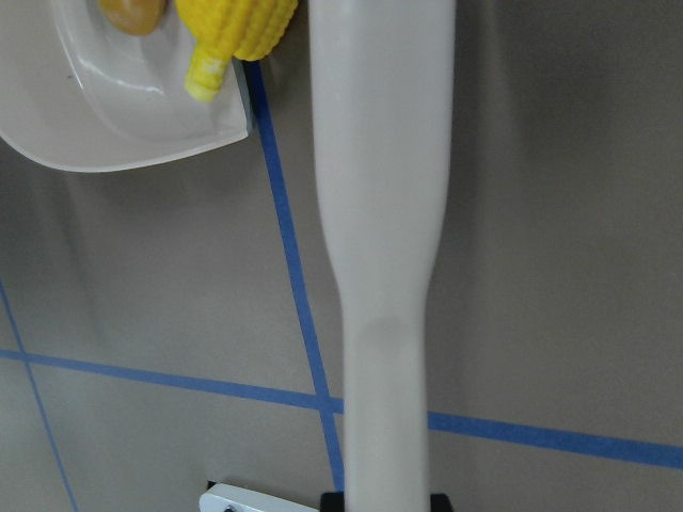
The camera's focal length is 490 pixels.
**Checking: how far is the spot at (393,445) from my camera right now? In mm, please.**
Depth: 122mm.

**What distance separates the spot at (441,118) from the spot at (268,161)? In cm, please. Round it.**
I'd say 17cm.

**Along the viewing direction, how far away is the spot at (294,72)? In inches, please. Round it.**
Estimated at 10in.

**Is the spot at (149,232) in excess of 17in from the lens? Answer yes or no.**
no

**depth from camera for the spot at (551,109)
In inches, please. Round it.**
I'd estimate 7in.

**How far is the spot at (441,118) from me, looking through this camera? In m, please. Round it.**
The spot at (441,118) sits about 0.12m away.

